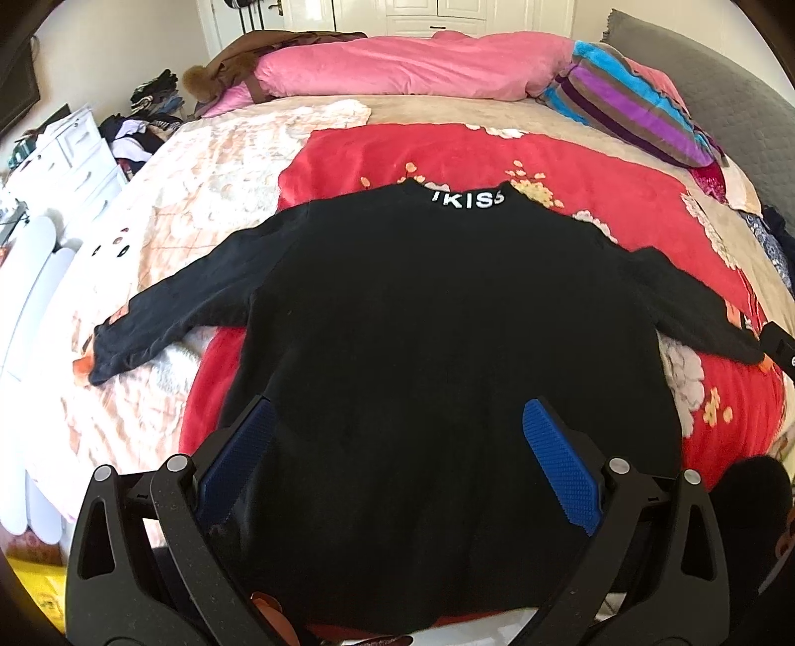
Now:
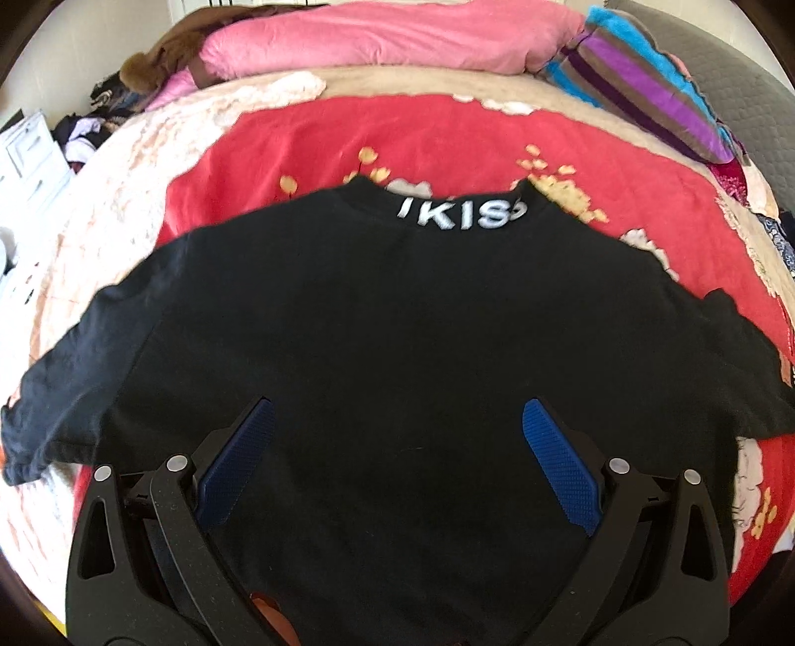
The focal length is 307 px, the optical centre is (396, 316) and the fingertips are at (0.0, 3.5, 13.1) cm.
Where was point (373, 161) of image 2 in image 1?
[414, 171]
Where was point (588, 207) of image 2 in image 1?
[550, 198]
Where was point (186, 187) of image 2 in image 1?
[296, 176]
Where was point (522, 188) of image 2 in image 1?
[503, 185]
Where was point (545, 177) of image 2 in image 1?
[523, 180]
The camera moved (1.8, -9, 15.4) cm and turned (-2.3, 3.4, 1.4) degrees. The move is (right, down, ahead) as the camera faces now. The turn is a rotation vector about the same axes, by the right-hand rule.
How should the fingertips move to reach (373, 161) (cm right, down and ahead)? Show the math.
Same point in image 1: (414, 171)
Lens distortion: too large to triangulate
Depth ≈ 24.9 cm
Right of the camera ≈ -2.1 cm
Down from the camera ≈ -13.9 cm
From the fingertips = (right, down, depth) - fingertips = (-2.1, -13.9, 24.9) - (0.0, 3.5, 13.1) = (-2.1, -17.4, 11.8) cm
Is that point where the fingertips would close? no
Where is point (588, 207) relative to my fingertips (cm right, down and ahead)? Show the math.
Same point in image 1: (550, 198)
Lens distortion: large, but it mostly cancels out here
Without the rotation = (550, 198) rotated by (2.3, -3.4, -1.4) degrees = (527, 184)
Parallax in x = 527 - 588 = -61 px
Pixels from centre = 527 - 396 = 131 px
Depth = (focal length * move right - pixels from centre * move ahead) / parallax = (307 * 1.8 - 131 * 15.4) / (-61) = (552.6 - 2017.4) / (-61) = -1464.8 / (-61) = 24.0 cm
Right of the camera ≈ 18.4 cm
Down from the camera ≈ -10.5 cm
From the fingertips = (right, down, depth) - fingertips = (18.4, -10.5, 24.0) - (0.0, 3.5, 13.1) = (18.4, -14.0, 10.9) cm
Is that point where the fingertips would close? no
